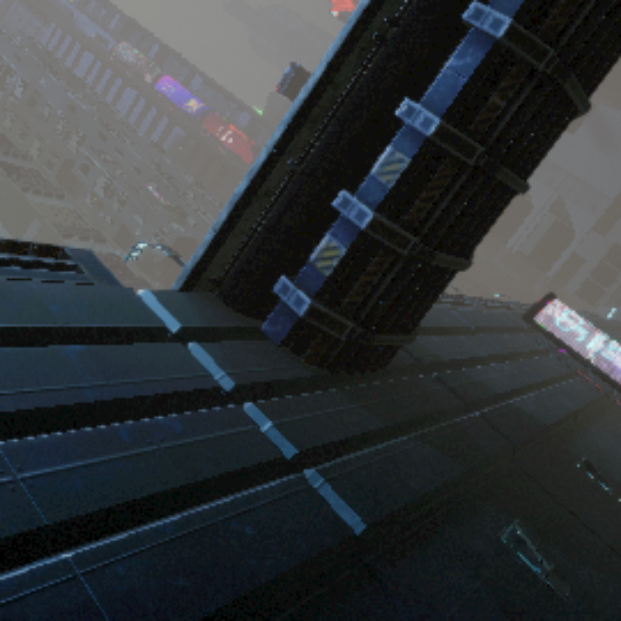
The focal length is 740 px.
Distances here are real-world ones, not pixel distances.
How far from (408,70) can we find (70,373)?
17.5ft

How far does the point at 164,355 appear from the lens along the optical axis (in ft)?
24.8

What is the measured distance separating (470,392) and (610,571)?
345cm

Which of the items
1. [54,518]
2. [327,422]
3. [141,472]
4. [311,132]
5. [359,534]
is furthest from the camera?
[311,132]

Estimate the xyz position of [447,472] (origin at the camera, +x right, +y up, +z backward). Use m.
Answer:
(1.61, -1.88, -9.78)

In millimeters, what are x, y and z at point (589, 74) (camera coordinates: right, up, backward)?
(3607, 3129, -9717)

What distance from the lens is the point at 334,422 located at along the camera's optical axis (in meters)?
8.88

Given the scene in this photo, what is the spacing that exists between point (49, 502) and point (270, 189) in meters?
5.68

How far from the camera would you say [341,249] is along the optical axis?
9193 mm

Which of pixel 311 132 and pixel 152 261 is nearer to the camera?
pixel 311 132

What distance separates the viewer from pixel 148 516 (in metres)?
5.64

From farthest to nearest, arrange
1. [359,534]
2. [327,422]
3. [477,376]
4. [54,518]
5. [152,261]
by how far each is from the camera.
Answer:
[152,261] → [477,376] → [327,422] → [359,534] → [54,518]

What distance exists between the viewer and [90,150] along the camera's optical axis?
68.3m

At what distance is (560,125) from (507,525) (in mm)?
5170

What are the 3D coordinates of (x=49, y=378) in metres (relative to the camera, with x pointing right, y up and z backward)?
(-2.14, -0.53, -5.95)

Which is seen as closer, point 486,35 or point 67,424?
point 67,424

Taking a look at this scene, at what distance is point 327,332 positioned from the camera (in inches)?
377

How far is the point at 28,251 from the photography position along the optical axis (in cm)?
871

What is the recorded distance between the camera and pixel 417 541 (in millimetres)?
8283

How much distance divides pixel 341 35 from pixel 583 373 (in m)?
17.9

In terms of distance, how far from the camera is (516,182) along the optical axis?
995 centimetres

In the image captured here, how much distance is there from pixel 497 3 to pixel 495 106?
1.19m
